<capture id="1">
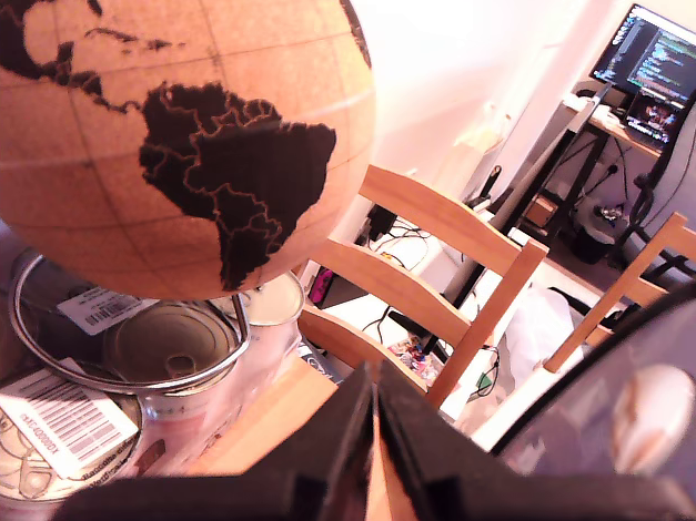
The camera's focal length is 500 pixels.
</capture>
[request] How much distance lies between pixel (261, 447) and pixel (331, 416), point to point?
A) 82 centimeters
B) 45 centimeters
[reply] B) 45 centimeters
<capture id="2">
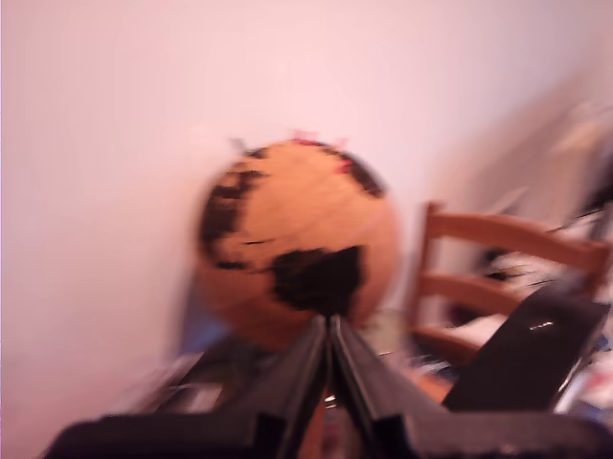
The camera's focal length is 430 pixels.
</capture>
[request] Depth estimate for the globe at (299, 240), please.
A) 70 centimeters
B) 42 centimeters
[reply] B) 42 centimeters
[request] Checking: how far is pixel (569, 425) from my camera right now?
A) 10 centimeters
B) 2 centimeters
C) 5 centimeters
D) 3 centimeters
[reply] C) 5 centimeters
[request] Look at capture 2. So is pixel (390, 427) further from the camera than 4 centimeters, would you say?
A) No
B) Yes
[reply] B) Yes
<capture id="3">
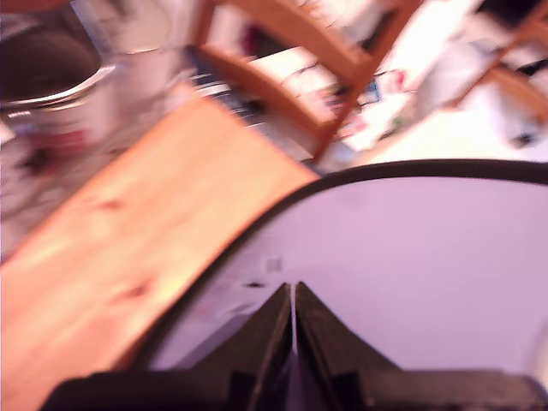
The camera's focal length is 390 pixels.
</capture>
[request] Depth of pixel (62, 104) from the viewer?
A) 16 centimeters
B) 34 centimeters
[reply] B) 34 centimeters
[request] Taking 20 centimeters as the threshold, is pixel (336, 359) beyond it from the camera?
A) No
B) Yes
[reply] A) No
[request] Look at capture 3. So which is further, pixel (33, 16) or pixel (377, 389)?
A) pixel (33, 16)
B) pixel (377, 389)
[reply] A) pixel (33, 16)
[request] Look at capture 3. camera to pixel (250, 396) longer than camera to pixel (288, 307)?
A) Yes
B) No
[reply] B) No
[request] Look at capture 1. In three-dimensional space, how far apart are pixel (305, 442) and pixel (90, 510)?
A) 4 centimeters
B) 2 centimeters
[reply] A) 4 centimeters
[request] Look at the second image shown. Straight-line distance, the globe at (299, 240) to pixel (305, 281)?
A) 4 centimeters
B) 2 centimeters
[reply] A) 4 centimeters
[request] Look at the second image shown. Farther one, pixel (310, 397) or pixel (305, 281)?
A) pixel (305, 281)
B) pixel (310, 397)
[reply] A) pixel (305, 281)
